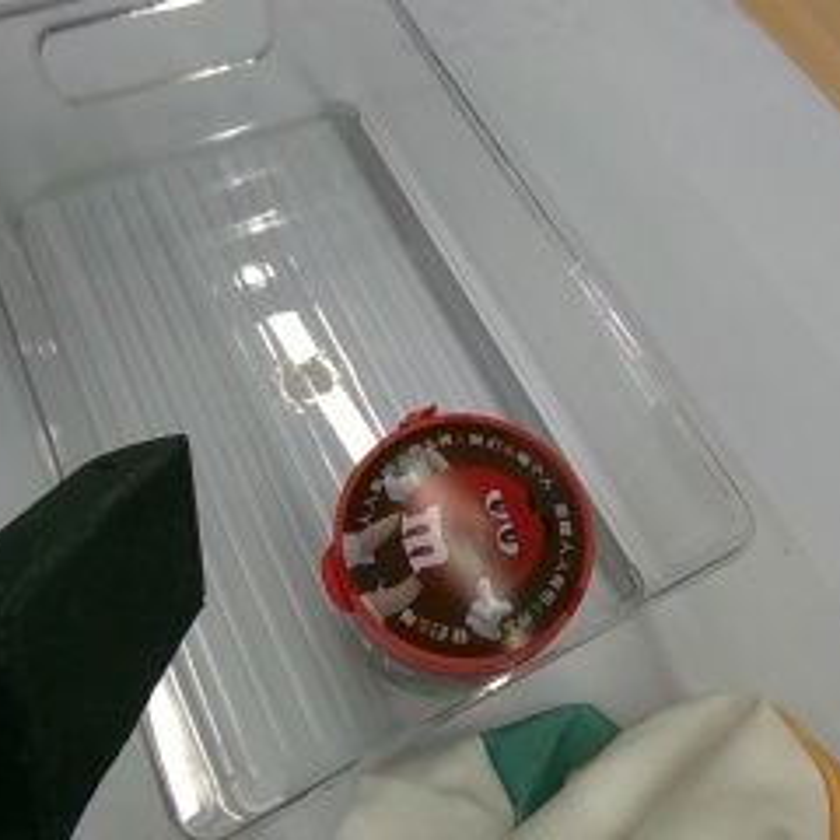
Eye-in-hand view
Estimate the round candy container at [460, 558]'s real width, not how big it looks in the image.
About 6.4 centimetres, judging by the image.
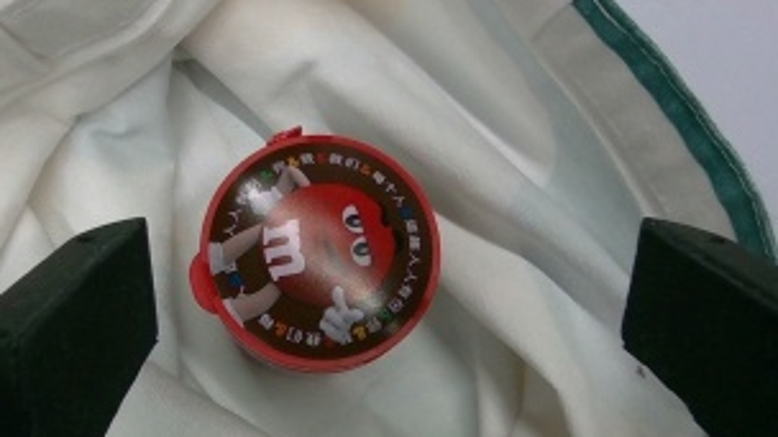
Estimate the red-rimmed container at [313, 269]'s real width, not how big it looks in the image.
About 6.4 centimetres, judging by the image.
